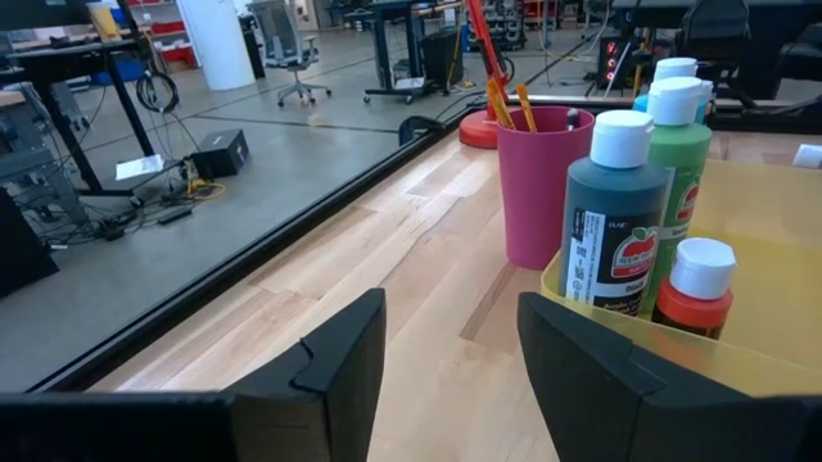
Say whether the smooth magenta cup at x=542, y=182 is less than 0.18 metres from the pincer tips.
no
